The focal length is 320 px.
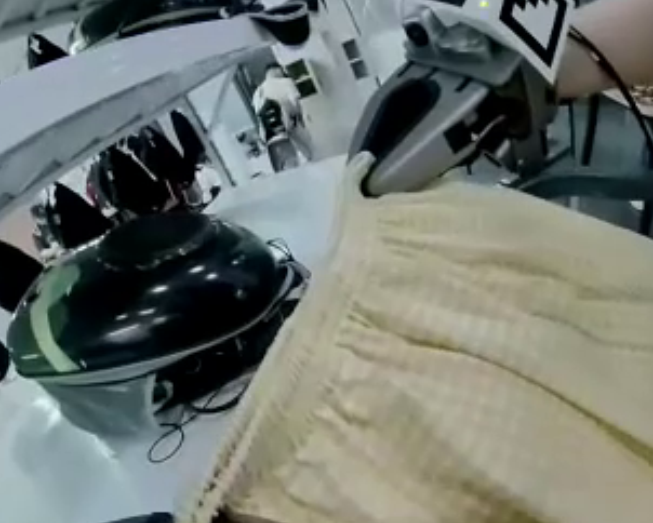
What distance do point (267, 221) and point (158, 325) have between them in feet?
1.95

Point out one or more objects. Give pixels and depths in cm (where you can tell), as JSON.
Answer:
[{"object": "helmet", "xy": [152, 303], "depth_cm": 35.8}, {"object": "cloth", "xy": [507, 377]}]

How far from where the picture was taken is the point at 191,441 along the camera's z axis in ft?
1.19

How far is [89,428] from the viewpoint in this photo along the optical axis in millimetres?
340

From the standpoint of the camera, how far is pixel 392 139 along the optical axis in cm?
26.7

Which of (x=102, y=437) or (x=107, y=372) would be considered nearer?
(x=107, y=372)

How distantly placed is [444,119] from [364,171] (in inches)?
2.37

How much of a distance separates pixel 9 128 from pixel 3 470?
0.69m

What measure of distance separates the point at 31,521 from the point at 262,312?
510 mm

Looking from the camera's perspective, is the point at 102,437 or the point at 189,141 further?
the point at 189,141

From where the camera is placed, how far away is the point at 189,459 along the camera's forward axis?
342 mm

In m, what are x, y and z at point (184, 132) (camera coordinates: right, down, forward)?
(-0.490, -0.514, 1.184)

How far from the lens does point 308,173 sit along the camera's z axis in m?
1.18

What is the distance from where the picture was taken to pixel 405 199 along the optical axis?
0.771 ft

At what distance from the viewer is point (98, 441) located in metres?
0.38

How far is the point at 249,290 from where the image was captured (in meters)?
0.43

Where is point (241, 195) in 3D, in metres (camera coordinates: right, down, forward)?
(-0.295, -0.248, 1.209)

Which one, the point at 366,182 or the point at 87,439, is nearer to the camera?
the point at 366,182
